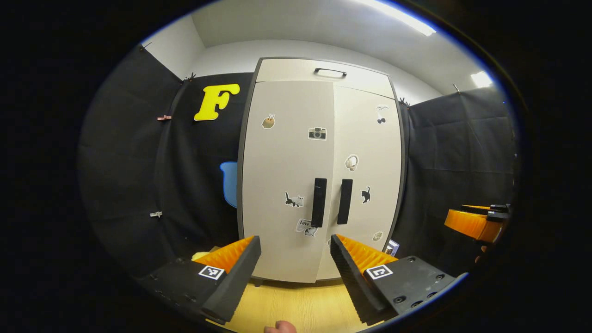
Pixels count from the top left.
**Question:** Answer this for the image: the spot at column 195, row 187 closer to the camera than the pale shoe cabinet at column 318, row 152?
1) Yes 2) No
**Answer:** 2

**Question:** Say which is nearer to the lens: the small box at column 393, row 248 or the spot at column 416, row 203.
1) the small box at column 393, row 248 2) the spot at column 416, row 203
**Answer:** 1

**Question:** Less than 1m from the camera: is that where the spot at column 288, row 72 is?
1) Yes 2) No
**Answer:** 1

